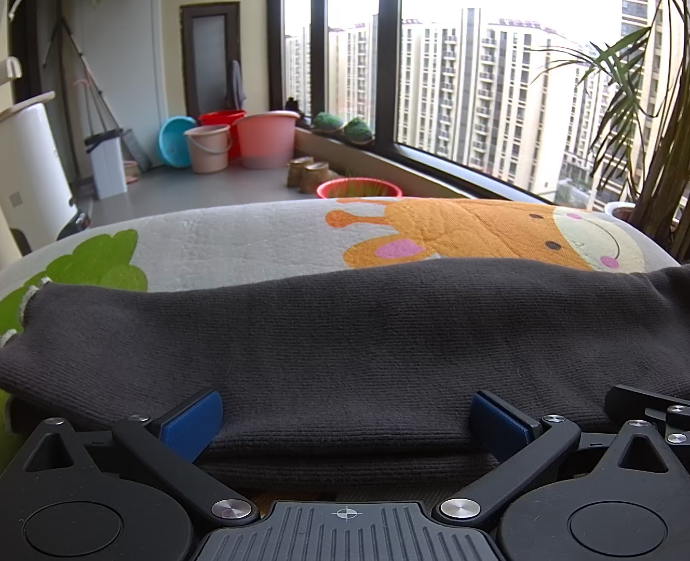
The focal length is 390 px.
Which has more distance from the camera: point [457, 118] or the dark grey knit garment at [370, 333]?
point [457, 118]
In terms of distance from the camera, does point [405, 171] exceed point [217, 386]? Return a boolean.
True
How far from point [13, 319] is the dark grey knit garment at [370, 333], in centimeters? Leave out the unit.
23.5
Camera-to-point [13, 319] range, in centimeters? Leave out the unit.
18.9
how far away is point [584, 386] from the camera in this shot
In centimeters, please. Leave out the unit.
15.0
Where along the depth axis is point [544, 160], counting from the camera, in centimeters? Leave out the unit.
115.7
